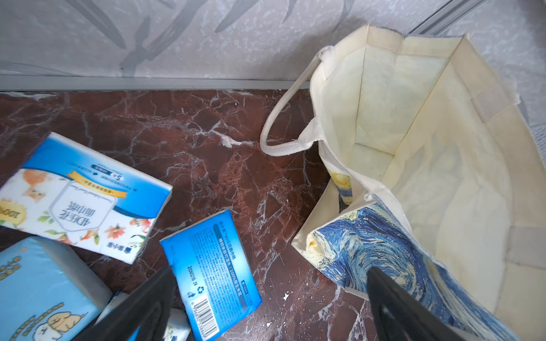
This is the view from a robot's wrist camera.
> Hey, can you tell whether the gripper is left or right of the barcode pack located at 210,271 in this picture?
Right
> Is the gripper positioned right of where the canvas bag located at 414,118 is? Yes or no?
No
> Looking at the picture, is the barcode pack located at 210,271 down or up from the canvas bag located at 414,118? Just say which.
Down
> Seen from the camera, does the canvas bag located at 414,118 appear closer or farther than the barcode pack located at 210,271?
Farther
